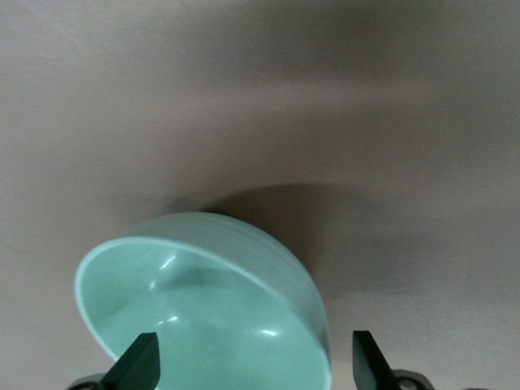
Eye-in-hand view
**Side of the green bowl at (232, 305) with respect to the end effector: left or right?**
left

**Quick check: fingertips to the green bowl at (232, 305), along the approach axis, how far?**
2.2 in

